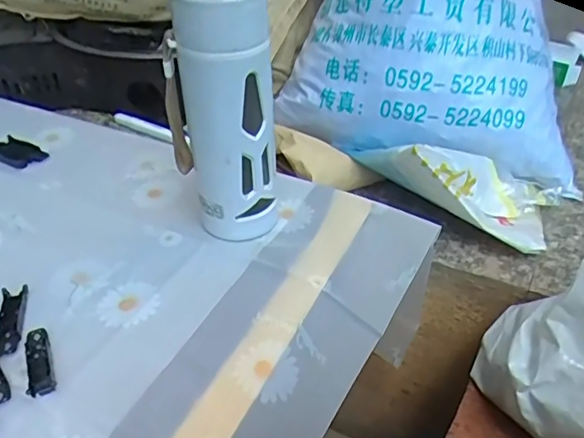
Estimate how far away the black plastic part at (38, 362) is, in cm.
39.4
